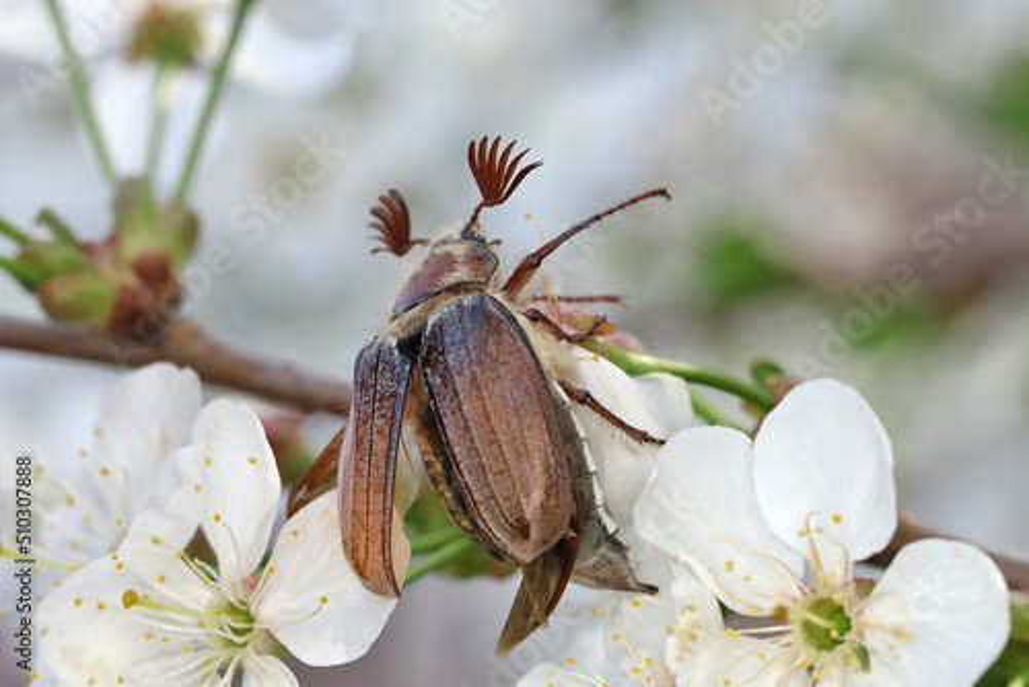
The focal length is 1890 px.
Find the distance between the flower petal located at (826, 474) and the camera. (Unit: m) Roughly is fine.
roughly 0.12 m
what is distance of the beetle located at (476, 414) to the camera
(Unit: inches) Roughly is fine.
roughly 5 in
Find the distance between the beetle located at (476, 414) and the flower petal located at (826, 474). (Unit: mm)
roughly 22 mm
